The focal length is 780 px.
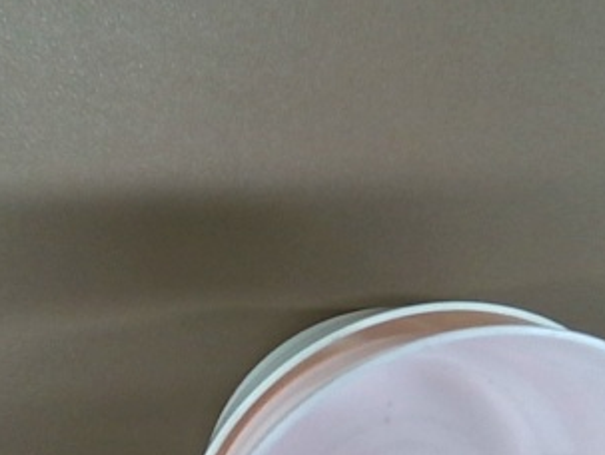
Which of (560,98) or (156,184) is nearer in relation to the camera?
(156,184)

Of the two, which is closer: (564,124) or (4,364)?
(4,364)

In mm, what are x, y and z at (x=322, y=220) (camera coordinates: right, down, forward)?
(5, -1, 207)

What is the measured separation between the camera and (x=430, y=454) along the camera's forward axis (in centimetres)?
20.9

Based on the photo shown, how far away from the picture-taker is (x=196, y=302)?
202 millimetres

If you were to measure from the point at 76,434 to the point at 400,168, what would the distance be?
111 mm

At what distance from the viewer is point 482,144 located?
0.214 m

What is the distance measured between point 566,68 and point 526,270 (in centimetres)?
5.5

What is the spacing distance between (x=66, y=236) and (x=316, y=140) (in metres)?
0.068

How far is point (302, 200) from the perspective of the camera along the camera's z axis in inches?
8.06

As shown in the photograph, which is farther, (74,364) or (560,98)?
(560,98)

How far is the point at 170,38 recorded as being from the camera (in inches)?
7.57

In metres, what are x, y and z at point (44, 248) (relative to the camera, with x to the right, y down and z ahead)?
(-0.065, 0.005, 0.190)

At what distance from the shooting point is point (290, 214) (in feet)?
0.671

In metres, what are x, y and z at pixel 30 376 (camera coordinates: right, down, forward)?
(-0.070, 0.038, 0.193)

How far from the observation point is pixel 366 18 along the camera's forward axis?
0.203m

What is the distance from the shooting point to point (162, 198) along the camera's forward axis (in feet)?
0.644

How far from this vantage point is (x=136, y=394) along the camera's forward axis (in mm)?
200

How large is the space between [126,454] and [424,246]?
98 mm

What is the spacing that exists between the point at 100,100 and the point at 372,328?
86 millimetres

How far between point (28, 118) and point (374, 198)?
9.0 centimetres
